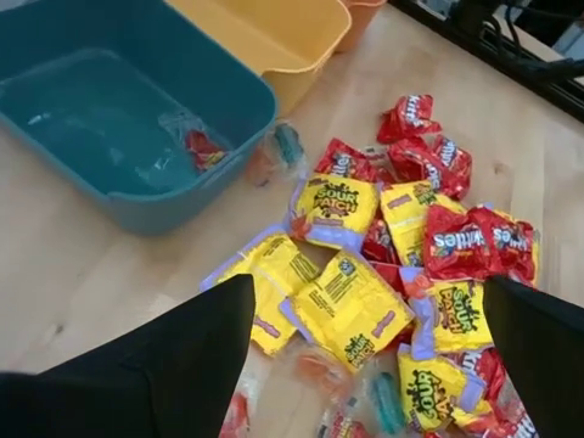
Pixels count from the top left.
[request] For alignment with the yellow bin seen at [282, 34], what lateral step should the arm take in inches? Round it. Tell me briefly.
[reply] Roughly 3 inches left.
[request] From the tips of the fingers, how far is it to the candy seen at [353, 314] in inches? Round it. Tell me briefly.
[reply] Distance is 8 inches.
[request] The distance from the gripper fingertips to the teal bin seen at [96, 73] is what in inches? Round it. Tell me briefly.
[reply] I'd put it at 14 inches.
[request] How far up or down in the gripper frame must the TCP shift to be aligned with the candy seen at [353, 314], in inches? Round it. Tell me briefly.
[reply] It's 4 inches down.
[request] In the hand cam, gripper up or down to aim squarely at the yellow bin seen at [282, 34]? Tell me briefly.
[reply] It's up.
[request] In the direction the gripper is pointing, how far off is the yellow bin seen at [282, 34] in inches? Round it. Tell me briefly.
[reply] Around 15 inches forward.
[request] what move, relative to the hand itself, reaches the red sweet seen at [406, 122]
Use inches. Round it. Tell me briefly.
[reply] Move 2 inches right, 0 inches up and 14 inches forward.
